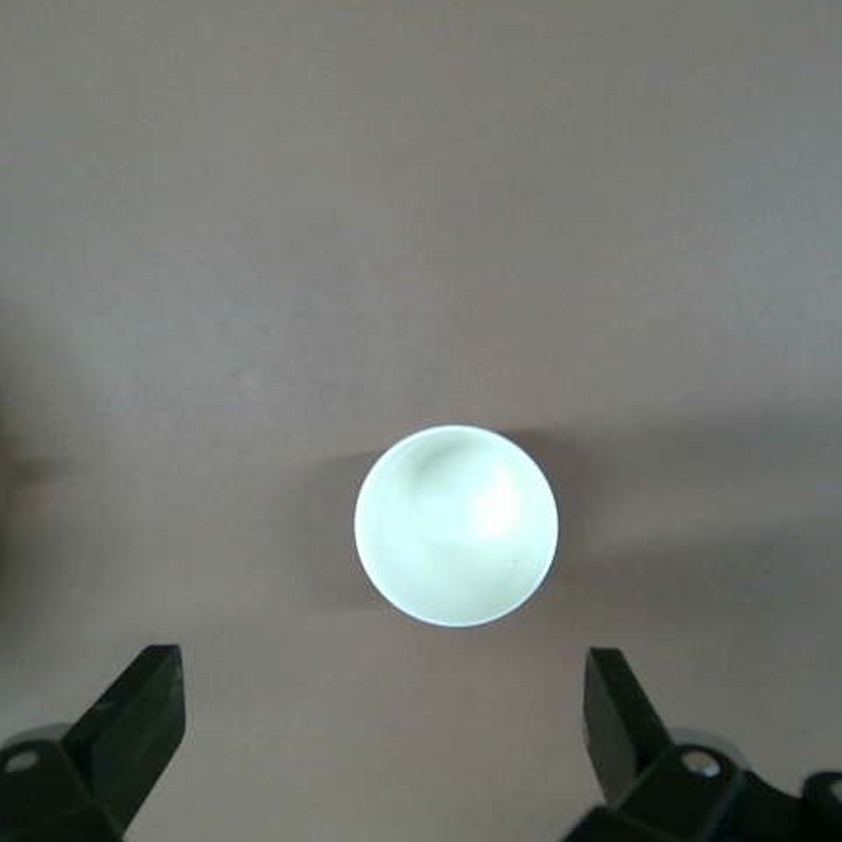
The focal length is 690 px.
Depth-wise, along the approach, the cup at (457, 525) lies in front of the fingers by 6.8 inches.
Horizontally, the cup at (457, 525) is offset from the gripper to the right.
